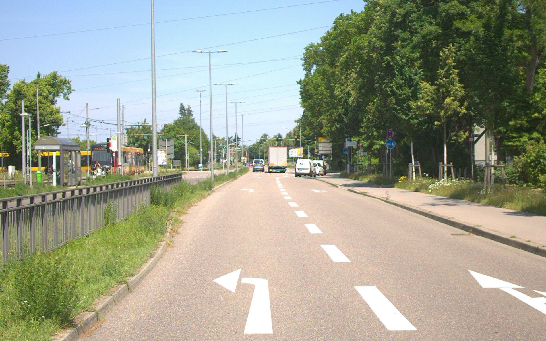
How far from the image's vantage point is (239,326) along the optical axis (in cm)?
900

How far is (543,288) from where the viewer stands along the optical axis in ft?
39.2

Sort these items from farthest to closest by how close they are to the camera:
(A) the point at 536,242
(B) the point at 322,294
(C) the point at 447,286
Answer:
(A) the point at 536,242 → (C) the point at 447,286 → (B) the point at 322,294

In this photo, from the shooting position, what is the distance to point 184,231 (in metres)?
20.1

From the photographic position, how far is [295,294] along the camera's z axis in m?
11.2

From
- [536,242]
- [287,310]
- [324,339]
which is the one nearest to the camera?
[324,339]

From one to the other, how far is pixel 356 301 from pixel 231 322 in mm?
1919

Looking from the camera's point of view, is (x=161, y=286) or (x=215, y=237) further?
(x=215, y=237)

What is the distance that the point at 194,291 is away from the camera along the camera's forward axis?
11.4 meters

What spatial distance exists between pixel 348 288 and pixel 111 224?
7.38 m

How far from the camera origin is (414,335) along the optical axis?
28.4 ft

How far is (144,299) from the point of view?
10931 mm

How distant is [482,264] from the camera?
48.3 feet

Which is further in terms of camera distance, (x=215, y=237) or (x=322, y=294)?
(x=215, y=237)

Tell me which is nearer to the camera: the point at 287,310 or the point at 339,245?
the point at 287,310

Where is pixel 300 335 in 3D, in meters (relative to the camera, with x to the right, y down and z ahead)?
(0.26, 1.48, 8.63)

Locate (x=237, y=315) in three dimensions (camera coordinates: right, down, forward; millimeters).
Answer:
(-332, 1451, 9594)

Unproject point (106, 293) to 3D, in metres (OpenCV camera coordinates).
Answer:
(-1.70, 1.31, 10.10)

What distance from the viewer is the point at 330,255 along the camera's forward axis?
16080 millimetres

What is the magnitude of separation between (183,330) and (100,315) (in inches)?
31.7

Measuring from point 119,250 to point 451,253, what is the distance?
5603 millimetres

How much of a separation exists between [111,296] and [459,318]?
354 centimetres

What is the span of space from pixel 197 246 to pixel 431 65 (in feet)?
144
